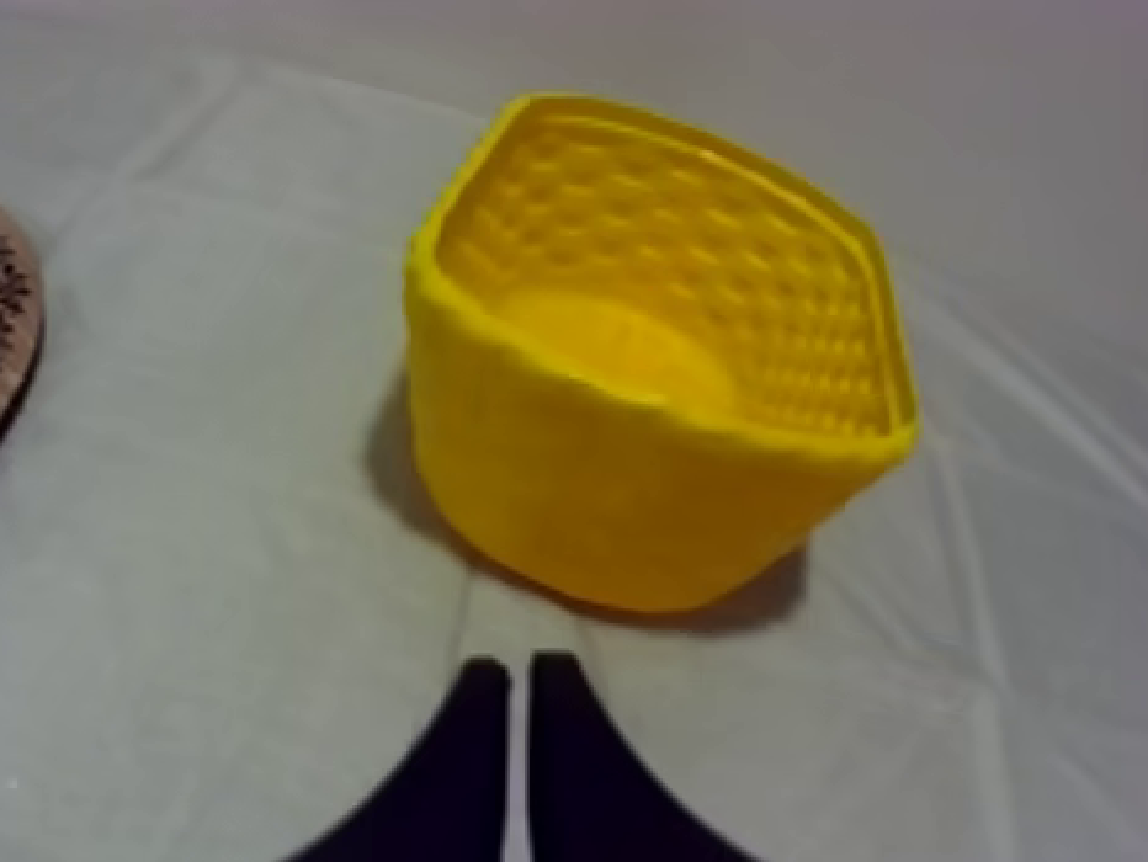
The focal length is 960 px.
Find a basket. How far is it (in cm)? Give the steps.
Location: (614, 493)
Edge pixels: (407, 260), (880, 475)
Size in the image = √((880 - 407)² + (475 - 260)²) = 520 px
Actual size ≈ 16.0 cm
Depth = focal length · actual size / size in the image = 960 · 16.0 / 520 = 29.5 cm
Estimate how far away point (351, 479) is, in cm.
35.7
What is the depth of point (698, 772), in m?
0.310
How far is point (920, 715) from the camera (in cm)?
35.4
